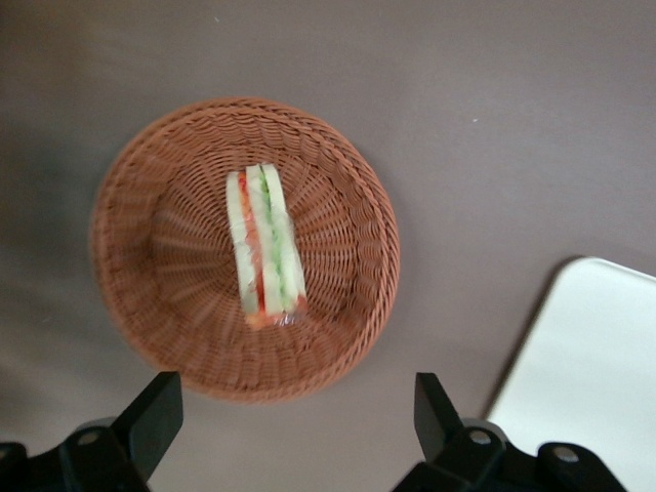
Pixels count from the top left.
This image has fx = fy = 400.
Could you estimate how far the surface at 522,169 is from the camera?
Approx. 15.4 inches
Need depth of the surface at 336,295 from the camera.
Approx. 16.3 inches
distance the surface at 432,176 and the surface at 473,214
Approx. 2.3 inches
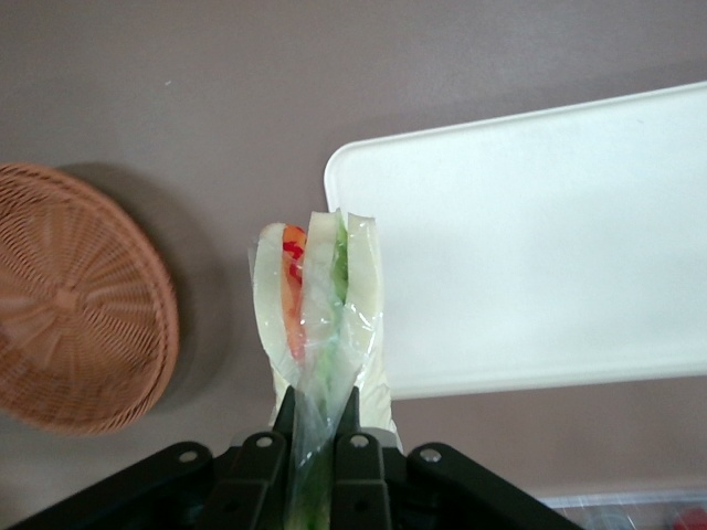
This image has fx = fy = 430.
Could you estimate how far the surface at 98,384 is from the camera?
Approx. 19.5 inches
Need depth of the surface at 528,104 from the camera.
Approx. 14.8 inches
distance the surface at 98,384 and the surface at 409,65
Approx. 19.0 inches
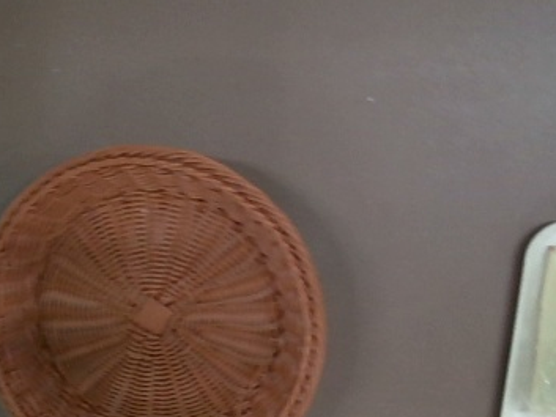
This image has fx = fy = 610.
Could you estimate how far the surface at 139,134 is from the camera?
Approx. 20.7 inches
Need depth of the surface at 24,166 from the camera.
Approx. 21.0 inches
distance the surface at 278,230 and the surface at 139,134
Approx. 6.0 inches
